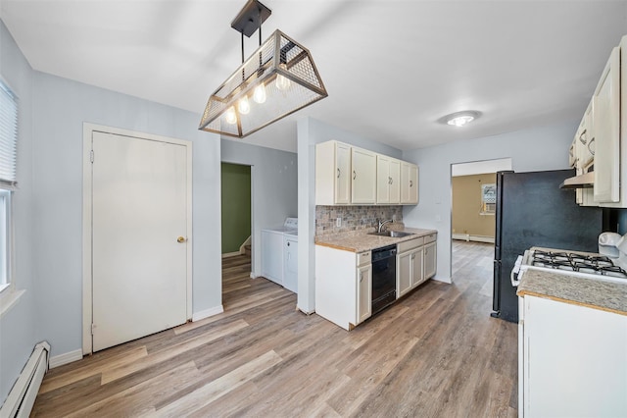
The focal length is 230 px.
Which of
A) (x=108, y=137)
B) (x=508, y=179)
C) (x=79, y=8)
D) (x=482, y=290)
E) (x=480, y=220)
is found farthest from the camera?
(x=480, y=220)

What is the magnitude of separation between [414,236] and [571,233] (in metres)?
1.56

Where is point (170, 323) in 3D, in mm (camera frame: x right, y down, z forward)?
(-1549, 1240, 2502)

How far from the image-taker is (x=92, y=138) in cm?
206

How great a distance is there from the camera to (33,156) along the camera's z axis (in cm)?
182

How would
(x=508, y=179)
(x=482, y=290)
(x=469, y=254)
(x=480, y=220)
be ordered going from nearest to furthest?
(x=508, y=179) < (x=482, y=290) < (x=469, y=254) < (x=480, y=220)

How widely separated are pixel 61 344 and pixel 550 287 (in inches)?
142

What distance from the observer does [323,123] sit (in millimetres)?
3023

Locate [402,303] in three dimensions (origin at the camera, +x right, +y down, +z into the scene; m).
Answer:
(1.23, 1.31, 3.20)

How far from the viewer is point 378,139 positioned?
3844 millimetres

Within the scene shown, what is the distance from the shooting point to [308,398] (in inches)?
64.7

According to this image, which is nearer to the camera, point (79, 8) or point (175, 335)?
point (79, 8)

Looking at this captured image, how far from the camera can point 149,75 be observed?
1.91m

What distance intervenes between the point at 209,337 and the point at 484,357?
8.68 ft

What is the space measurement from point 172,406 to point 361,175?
9.45ft

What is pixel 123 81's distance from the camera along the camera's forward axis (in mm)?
2002

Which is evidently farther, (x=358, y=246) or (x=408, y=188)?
(x=408, y=188)

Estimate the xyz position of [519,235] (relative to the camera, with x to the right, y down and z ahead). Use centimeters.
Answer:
(240, 30, 268)

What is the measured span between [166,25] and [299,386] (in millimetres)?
2589

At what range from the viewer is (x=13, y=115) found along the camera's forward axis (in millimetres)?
1538

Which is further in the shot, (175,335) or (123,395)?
(175,335)

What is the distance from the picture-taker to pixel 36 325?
182 cm

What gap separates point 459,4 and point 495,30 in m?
0.38
